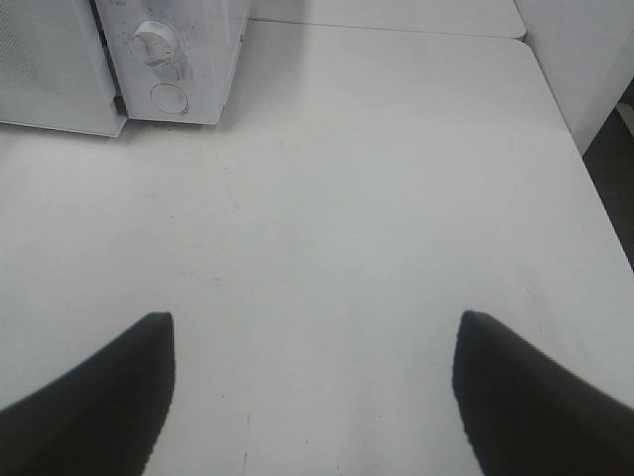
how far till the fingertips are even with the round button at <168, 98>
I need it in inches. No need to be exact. 16 inches along the approach axis.
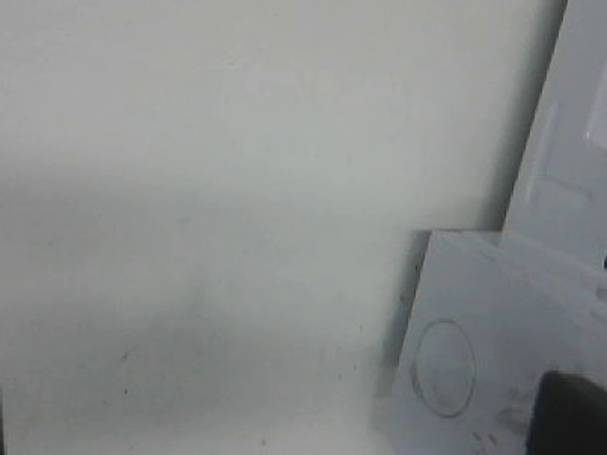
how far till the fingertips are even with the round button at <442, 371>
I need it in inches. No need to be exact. 6 inches along the approach axis.
